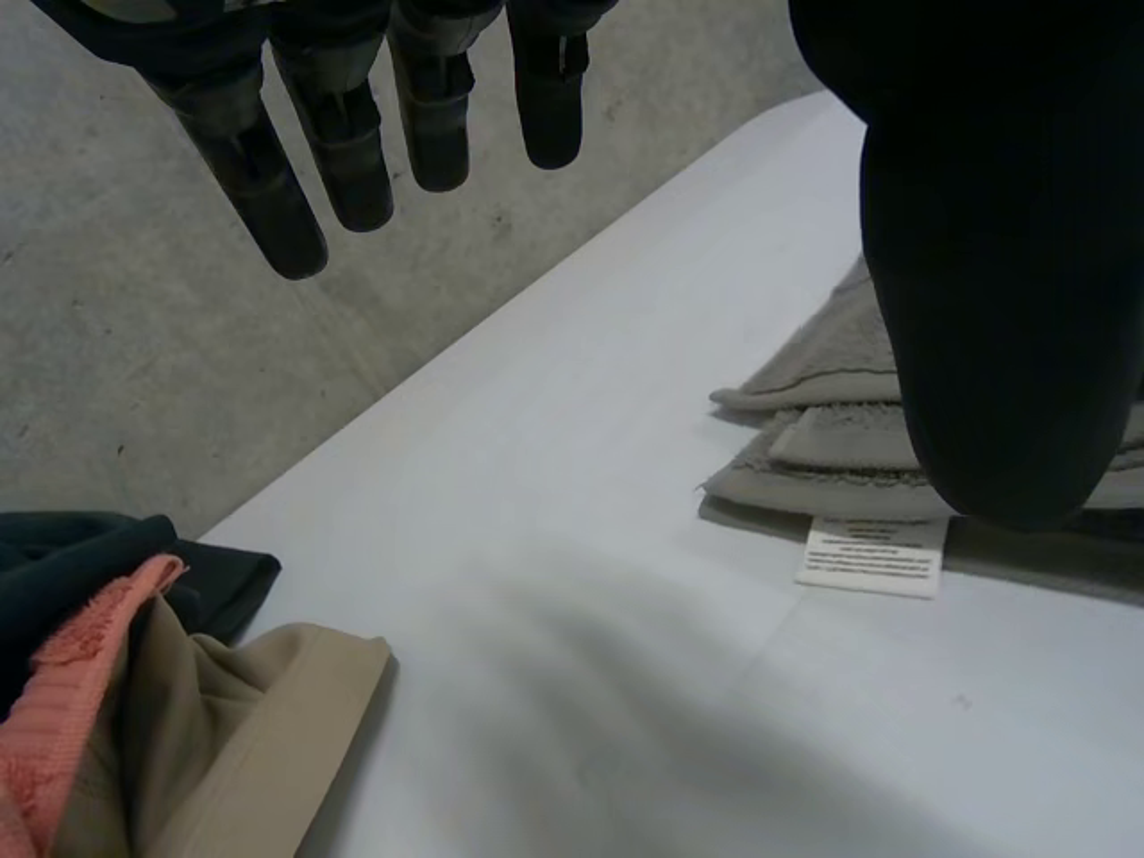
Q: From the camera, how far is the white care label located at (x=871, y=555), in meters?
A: 0.231 m.
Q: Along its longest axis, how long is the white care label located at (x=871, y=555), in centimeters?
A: 4.4 cm.
